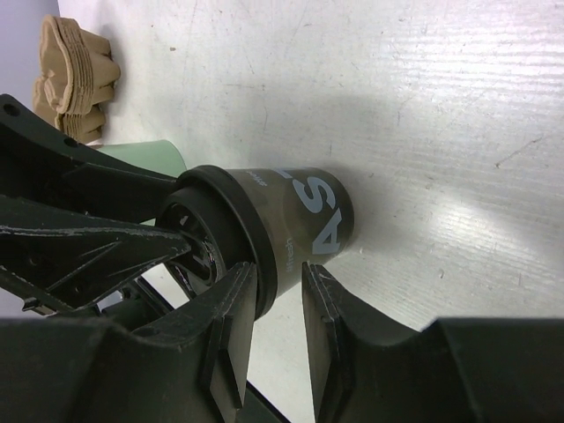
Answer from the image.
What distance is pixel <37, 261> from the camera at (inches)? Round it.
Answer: 7 in
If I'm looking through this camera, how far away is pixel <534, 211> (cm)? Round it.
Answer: 16 cm
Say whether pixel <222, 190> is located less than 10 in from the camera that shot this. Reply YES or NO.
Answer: YES
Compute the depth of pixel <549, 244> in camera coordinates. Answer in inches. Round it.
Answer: 6 in
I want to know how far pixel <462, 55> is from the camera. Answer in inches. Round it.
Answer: 7 in
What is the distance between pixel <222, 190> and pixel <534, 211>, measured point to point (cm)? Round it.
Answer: 14 cm
